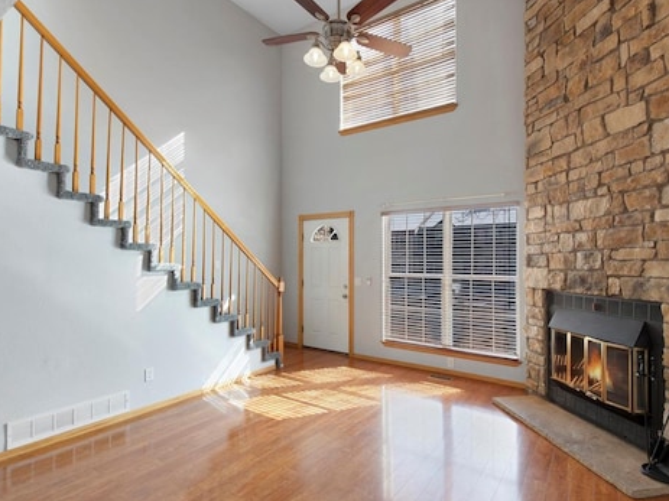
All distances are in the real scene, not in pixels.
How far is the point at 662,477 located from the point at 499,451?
988mm

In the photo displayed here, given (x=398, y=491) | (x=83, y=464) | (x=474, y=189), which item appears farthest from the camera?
(x=474, y=189)

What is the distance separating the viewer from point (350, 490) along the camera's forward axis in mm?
2466

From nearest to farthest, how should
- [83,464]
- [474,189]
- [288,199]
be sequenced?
[83,464]
[474,189]
[288,199]

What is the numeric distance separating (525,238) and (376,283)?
2087 millimetres

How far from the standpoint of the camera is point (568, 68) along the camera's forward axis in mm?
3472

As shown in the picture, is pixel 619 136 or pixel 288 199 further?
pixel 288 199

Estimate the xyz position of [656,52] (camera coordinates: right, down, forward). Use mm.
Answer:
(2210, -1353, 2623)

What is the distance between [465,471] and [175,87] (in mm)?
5247

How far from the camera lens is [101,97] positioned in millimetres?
3514

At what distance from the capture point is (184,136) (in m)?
5.31

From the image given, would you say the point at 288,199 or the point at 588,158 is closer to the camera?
the point at 588,158

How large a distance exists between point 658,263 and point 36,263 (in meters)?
4.46

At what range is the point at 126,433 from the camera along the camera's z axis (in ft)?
11.1

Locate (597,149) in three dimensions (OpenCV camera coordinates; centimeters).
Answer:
(214, -82, 313)

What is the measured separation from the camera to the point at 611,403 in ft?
9.64

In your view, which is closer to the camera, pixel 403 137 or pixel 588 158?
pixel 588 158

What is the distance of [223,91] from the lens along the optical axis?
5798mm

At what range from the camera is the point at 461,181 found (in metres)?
4.75

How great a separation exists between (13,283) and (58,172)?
2.88 ft

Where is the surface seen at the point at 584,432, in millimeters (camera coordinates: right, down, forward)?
(1998, 1453, 3033)

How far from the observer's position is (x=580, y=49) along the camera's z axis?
333cm

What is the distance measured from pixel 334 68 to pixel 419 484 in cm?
320
